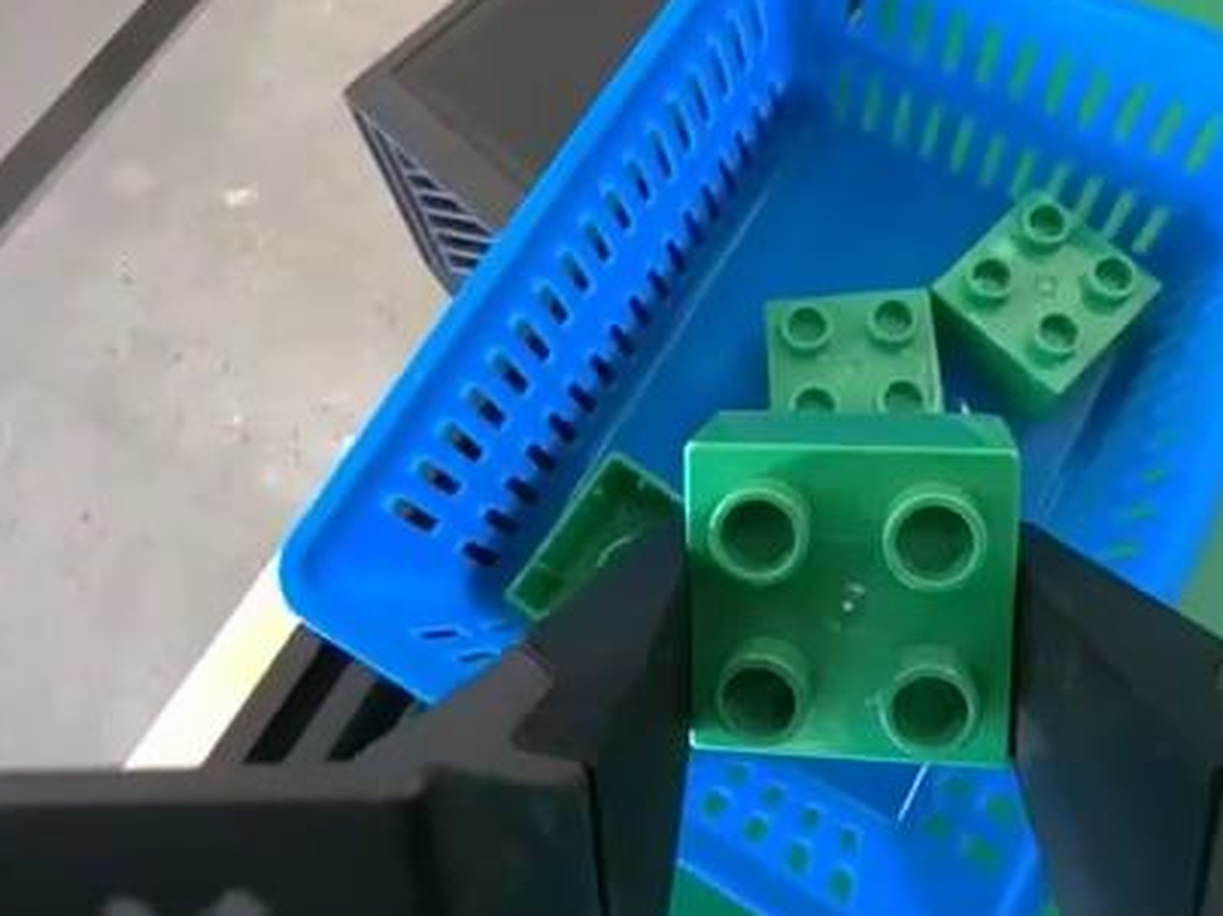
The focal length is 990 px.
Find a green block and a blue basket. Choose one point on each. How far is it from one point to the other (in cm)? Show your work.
Green block: pixel (1042, 292), depth: about 18.0 cm
Blue basket: pixel (881, 77), depth: about 19.5 cm
Difference in the image plane: about 5.2 cm
Depth difference = 19.5 - 18.0 = 1.5 cm
Distance = sqrt(difference in the image plane^2 + depth difference^2) = sqrt(5.2^2 + 1.5^2) = 5.4 cm
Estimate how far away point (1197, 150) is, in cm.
17.0
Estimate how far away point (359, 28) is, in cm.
126.9
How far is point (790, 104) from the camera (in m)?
0.207
